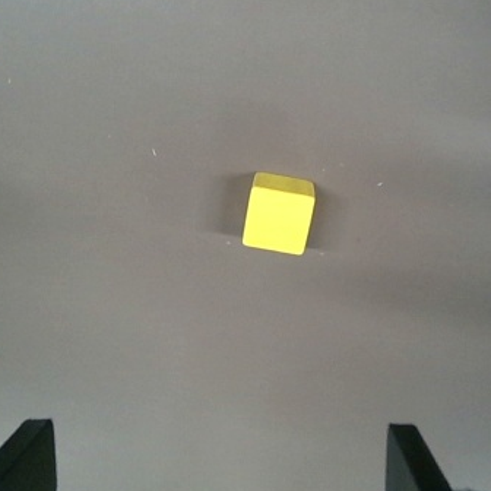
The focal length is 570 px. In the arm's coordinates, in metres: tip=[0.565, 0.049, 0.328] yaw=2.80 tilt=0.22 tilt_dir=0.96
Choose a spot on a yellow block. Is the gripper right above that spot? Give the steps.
Yellow block: at (281, 203)
Spot straight below the gripper: (267, 190)
Offset right in the picture ≈ 0.011 m
Offset up in the picture ≈ -0.010 m
Picture right, in the arm's axes = (cos(yaw), sin(yaw)) = (cos(2.80), sin(2.80)) = (-0.942, 0.335)
Picture up, in the arm's axes = (-sin(yaw), cos(yaw)) = (-0.335, -0.942)
Move = offset right × picture right + offset up × picture up = 0.011 × (-0.942, 0.335) + (-0.010) × (-0.335, -0.942) = (-0.007, 0.013) m
Goal = tip + move = (0.565, 0.049) + (-0.007, 0.013) = (0.558, 0.062) m
Length of the move = √((-0.007)² + 0.013²) = 0.015 m
Lined up (within 0.02 m)? 0.015 < 0.02, so yes
